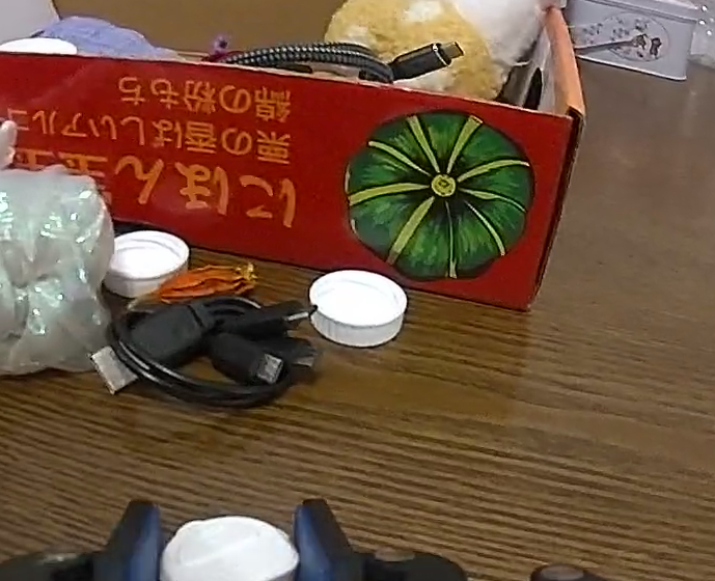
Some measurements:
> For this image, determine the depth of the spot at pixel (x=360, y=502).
18.4 centimetres
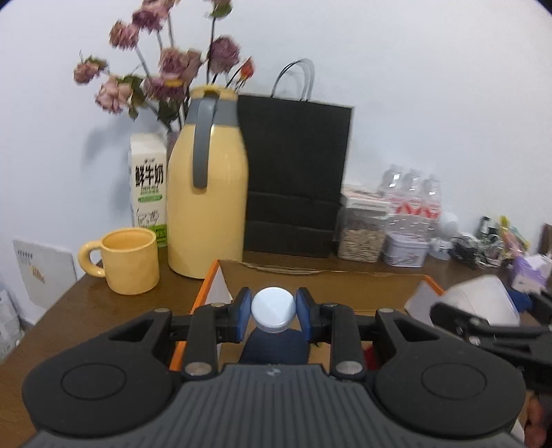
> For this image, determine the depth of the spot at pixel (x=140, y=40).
48.1 centimetres
